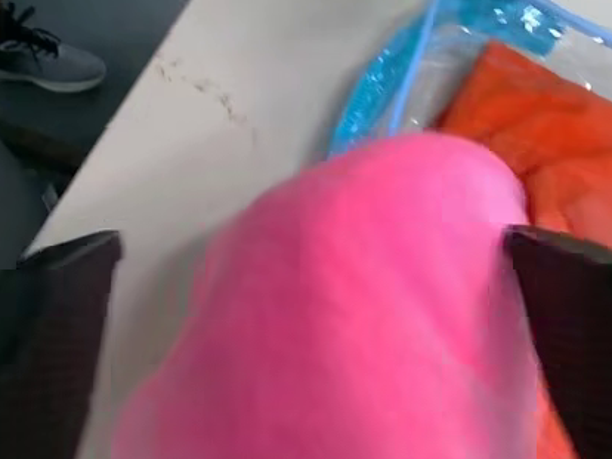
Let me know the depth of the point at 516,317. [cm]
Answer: 9.9
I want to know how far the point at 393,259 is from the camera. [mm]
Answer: 96
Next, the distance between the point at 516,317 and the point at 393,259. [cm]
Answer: 2.3
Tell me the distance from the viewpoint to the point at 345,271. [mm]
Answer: 93
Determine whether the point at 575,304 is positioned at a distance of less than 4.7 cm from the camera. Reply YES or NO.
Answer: NO
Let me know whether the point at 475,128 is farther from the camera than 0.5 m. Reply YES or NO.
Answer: NO
